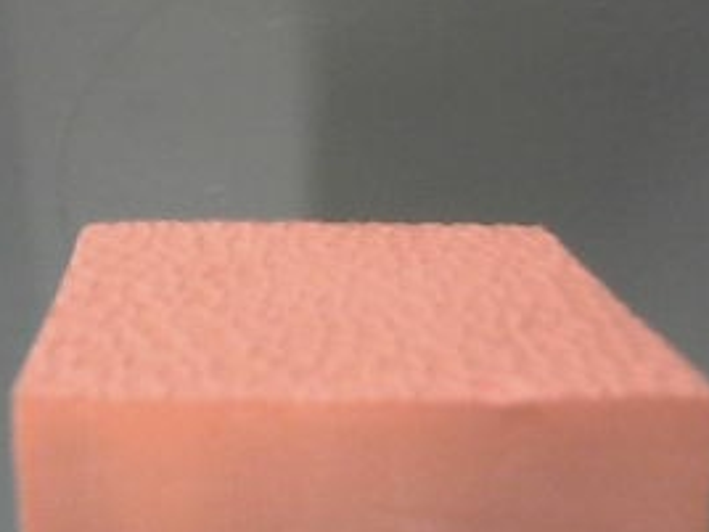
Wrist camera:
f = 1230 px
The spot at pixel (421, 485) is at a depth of 11.3 centimeters.
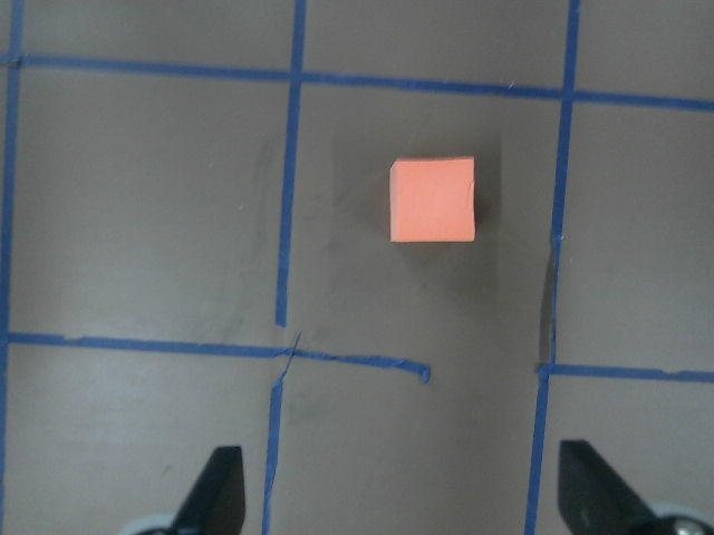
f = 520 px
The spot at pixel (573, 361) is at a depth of 46.5 centimeters.
